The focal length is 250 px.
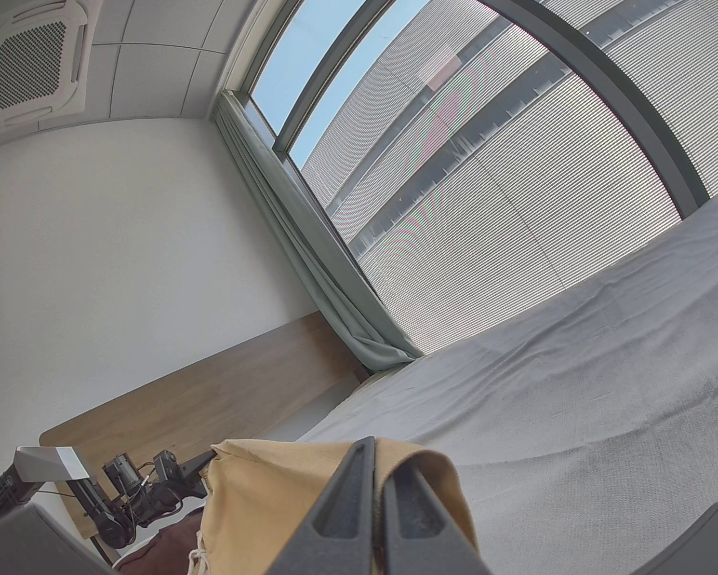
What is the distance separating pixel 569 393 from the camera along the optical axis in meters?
0.251

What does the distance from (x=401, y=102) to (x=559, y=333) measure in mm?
1153

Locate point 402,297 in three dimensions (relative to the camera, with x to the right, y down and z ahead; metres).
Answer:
(0.209, 0.049, 1.202)

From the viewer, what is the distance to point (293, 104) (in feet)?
5.028

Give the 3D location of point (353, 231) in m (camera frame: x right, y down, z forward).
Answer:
(-0.031, -0.302, 1.336)

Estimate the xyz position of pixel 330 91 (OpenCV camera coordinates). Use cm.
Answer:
(-18.6, -119.8, 131.6)

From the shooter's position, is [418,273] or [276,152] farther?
[276,152]

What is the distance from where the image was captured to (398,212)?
1143 mm

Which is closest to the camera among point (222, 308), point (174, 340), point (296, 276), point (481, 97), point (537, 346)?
point (537, 346)

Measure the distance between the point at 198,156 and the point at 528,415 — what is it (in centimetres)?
223.9

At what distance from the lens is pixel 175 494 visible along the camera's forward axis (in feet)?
0.942

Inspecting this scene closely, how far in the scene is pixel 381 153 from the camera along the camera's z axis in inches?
44.99

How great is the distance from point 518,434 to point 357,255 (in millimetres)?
1158

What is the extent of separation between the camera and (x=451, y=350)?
2.924ft

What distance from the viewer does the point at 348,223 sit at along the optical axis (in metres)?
1.352

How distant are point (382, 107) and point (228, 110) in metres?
1.372

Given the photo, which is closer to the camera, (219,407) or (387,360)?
(219,407)

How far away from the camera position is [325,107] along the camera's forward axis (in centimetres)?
136.8

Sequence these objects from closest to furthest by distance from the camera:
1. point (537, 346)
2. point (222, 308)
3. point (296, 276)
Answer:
point (537, 346) → point (222, 308) → point (296, 276)

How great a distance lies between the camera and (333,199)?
139.4 centimetres

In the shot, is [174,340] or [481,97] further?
[174,340]

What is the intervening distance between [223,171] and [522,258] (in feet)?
6.332

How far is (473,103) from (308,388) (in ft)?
4.718
